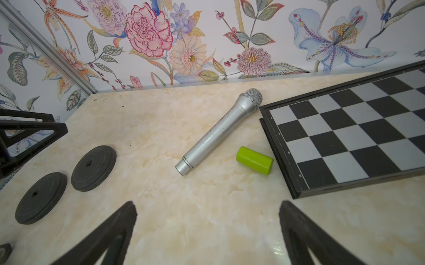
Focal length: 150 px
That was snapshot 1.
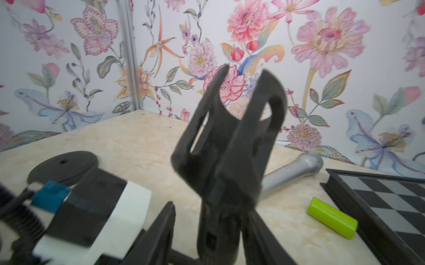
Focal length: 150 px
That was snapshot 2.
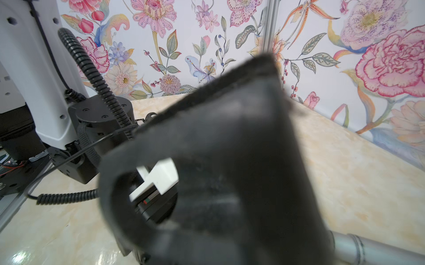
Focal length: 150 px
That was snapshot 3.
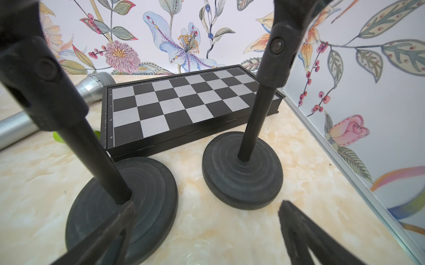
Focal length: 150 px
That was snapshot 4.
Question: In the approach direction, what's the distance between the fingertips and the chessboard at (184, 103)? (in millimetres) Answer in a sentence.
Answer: The approach-axis offset between the TCP and the chessboard at (184, 103) is 197 millimetres.

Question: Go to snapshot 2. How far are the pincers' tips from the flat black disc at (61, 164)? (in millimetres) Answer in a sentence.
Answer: From the fingertips, the distance to the flat black disc at (61, 164) comes to 402 millimetres.

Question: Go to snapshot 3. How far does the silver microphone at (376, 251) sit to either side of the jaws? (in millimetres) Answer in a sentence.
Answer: The side offset from the fingertips to the silver microphone at (376, 251) works out to 183 millimetres right.

